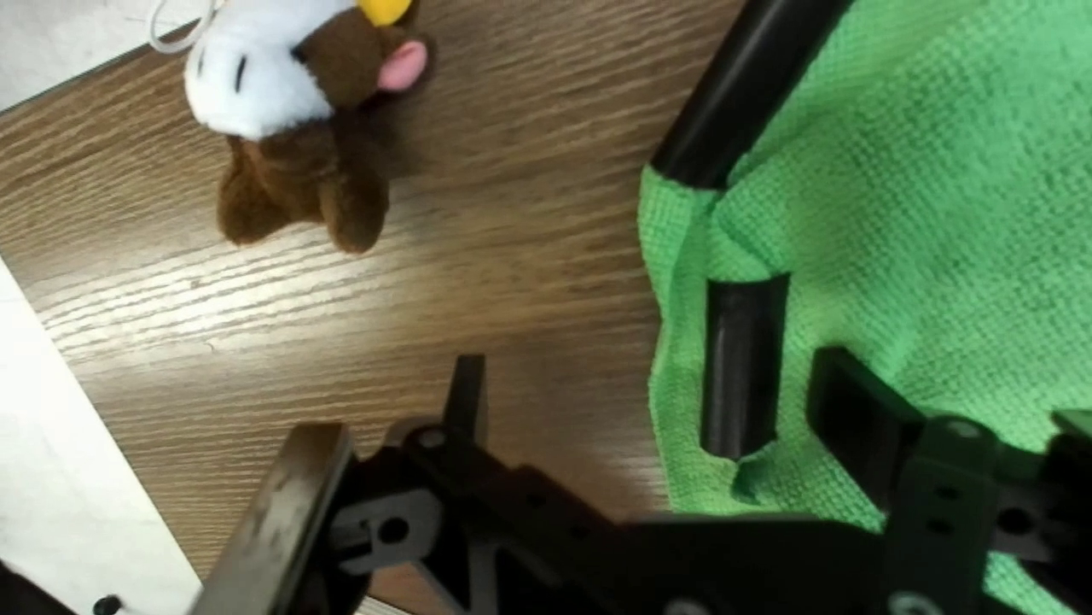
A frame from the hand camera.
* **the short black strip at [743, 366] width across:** 19 mm
